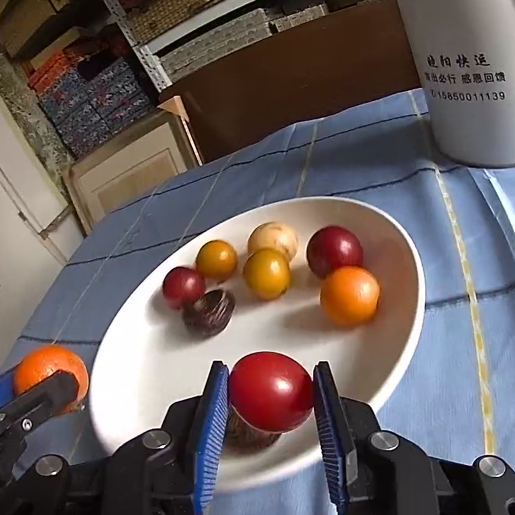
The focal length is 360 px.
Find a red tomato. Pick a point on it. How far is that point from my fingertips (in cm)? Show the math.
Where the fingertips would meet: pixel (274, 381), depth ≈ 12.9 cm
Red tomato: pixel (271, 390), depth ≈ 11.5 cm
Ahead = object depth − fingertip depth = 11.5 − 12.9 = -1.4 cm
Right of the fingertips ≈ -0.1 cm
Down from the fingertips ≈ 0.0 cm
Distance = √(ahead² + right² + down²) = √((-1.4)² + (-0.1)² + 0.0²) = 1.4 cm
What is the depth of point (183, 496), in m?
0.064
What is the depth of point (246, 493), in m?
0.181
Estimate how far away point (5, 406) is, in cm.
12.8
